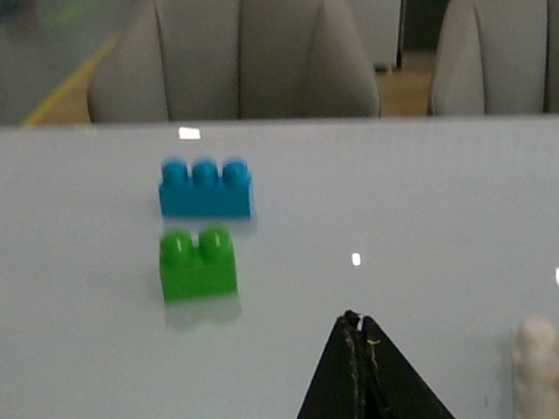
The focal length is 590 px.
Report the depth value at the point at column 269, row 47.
99.7cm.

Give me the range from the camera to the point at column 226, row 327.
48.3cm.

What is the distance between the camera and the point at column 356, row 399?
7.9cm.

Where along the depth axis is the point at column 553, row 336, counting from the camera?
42.5cm.

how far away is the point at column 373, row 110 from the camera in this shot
93.2cm.

